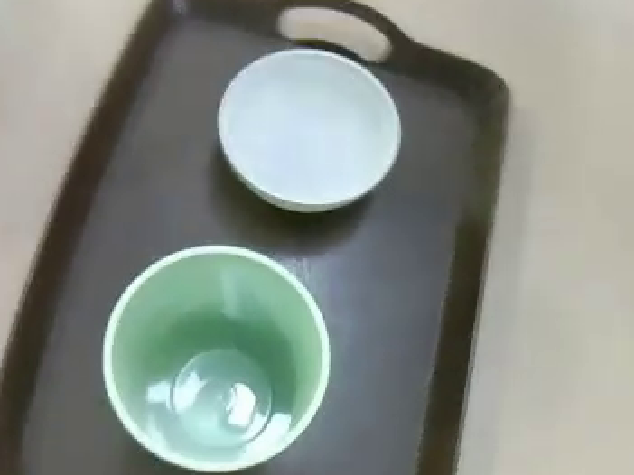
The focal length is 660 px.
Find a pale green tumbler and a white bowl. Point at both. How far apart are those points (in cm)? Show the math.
Pale green tumbler: pixel (217, 354), depth ≈ 39.6 cm
White bowl: pixel (309, 123), depth ≈ 44.4 cm
Difference in the image plane ≈ 16.7 cm
Depth difference = 44.4 − 39.6 = 4.8 cm
Total distance = √(difference in the image plane² + depth difference²) = √(16.7² + 4.8²) = 17.4 cm
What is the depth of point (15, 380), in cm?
35.2
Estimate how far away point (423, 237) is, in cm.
46.0
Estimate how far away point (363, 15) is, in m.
0.460
